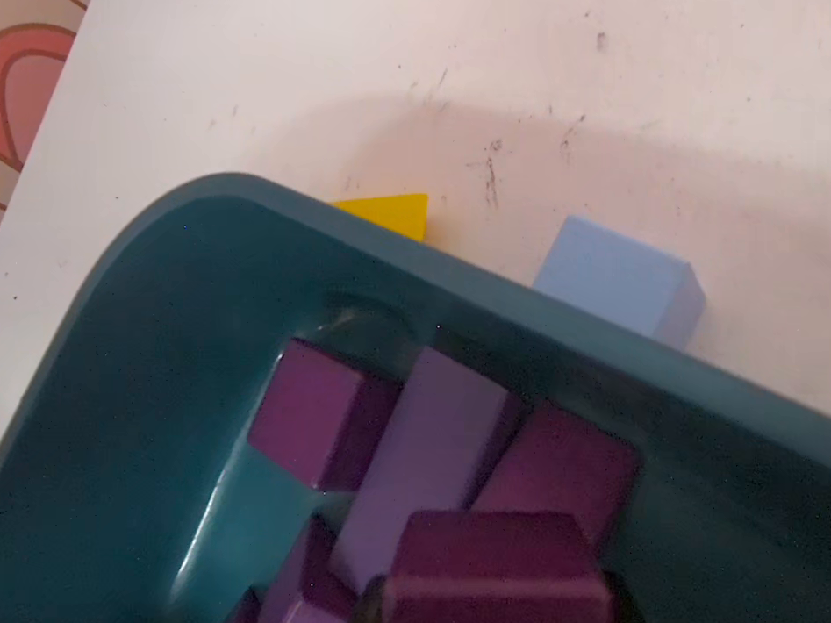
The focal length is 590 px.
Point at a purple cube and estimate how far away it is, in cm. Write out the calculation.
Location: (563, 469)
Endpoints: (505, 453), (619, 510)
Apparent size = sqrt((619 - 505)^2 + (510 - 453)^2) = 127 px
True size ≈ 2.9 cm
Distance from the camera = focal length * true size / apparent size = 590 * 2.9 / 127 = 13.5 cm
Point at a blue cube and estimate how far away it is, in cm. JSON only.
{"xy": [605, 271], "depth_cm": 13.6}
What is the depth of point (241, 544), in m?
0.20
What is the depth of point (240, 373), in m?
0.20
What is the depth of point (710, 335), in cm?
14.9
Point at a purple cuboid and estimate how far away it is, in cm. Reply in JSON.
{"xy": [499, 612], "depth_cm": 7.0}
